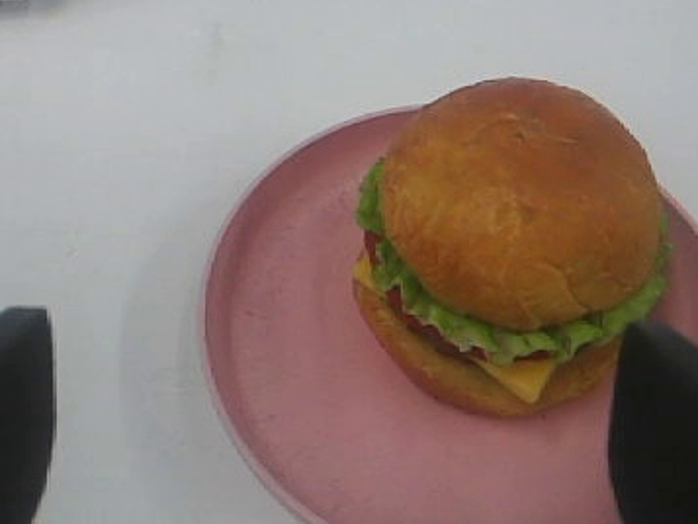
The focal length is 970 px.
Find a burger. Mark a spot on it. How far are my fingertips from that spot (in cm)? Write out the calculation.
Where the fingertips would meet: at (346, 381), depth ≈ 12.0 cm
Burger: at (513, 247), depth ≈ 31.5 cm
Forward = object depth - fingertip depth = 31.5 - 12.0 = 19.5 cm
Right of the fingertips ≈ 5.4 cm
Down from the fingertips ≈ 0.7 cm
Total distance = √(forward² + right² + down²) = √(19.5² + 5.4² + 0.7²) = 20.2 cm
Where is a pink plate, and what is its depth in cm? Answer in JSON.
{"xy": [304, 380], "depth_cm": 37.2}
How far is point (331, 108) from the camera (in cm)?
47.6
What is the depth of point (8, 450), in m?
0.101
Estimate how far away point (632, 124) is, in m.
0.468
